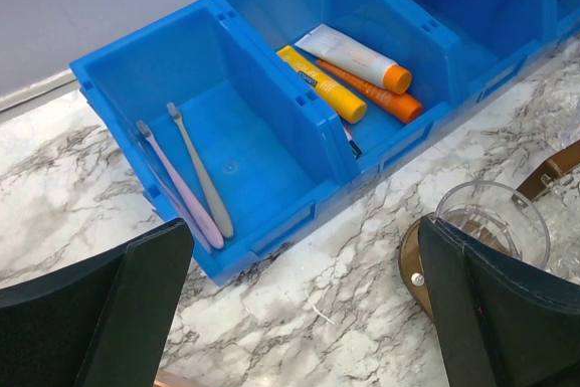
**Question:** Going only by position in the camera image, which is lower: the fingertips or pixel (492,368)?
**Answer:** pixel (492,368)

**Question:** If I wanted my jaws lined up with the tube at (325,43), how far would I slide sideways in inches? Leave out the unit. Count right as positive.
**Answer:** +0.5

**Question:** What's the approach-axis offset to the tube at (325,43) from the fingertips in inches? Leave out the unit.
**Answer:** 14.3

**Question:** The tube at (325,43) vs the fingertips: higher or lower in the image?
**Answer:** higher

